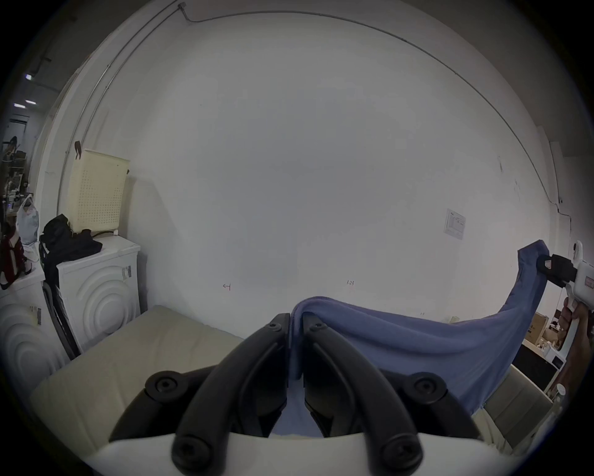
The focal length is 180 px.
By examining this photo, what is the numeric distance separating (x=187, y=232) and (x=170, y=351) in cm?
64.5

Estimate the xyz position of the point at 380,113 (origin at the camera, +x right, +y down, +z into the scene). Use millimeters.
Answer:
(500, -750, 800)

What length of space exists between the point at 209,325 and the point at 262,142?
1.120 m

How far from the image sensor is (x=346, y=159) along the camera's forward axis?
836 millimetres

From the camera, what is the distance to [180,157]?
842 millimetres

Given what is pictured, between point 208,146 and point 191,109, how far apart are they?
37.7 cm

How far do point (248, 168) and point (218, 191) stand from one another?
0.664 feet

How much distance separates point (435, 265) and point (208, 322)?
146.0 cm

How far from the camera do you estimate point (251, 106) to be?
0.812m

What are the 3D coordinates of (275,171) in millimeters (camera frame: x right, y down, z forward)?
(-111, -341, 847)

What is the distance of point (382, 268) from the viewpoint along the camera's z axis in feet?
2.897

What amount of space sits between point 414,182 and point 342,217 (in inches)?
19.49

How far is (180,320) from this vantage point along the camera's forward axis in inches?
31.47

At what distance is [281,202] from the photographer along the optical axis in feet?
2.826

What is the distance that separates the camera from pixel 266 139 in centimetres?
83.2

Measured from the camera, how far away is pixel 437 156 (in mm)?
804

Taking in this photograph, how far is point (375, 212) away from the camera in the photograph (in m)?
0.856

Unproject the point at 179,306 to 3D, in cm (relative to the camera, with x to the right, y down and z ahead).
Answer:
(-76.9, 43.8, 92.6)
